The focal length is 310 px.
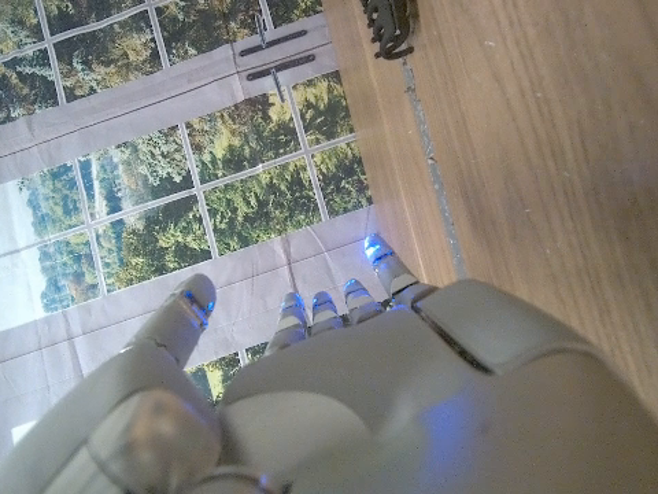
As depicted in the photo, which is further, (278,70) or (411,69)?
(278,70)

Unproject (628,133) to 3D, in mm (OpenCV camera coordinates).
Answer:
(103, -36, 113)

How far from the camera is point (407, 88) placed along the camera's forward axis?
0.894 ft

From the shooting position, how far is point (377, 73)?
0.349 m

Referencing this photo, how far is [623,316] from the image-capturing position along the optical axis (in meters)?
0.131

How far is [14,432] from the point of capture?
466mm

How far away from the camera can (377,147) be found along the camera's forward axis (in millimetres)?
419

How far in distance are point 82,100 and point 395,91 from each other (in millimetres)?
562

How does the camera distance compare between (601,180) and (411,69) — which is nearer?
(601,180)

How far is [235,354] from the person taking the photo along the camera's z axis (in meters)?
0.495

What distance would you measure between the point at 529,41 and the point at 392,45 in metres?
0.119

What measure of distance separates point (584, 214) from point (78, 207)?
0.661 m

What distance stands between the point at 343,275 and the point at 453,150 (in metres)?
0.314

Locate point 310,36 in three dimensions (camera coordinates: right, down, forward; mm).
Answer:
(-35, -342, 549)

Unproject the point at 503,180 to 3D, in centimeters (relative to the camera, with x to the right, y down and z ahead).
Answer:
(10.0, -3.5, 18.4)

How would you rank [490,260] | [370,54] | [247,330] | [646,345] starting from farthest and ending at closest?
1. [247,330]
2. [370,54]
3. [490,260]
4. [646,345]

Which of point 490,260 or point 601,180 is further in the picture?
point 490,260

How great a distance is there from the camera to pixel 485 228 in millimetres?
213

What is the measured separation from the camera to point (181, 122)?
531mm

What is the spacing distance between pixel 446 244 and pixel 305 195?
297 mm

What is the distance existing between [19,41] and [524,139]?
823 mm

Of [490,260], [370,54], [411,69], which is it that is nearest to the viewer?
[490,260]

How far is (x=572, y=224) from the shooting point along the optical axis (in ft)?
0.473
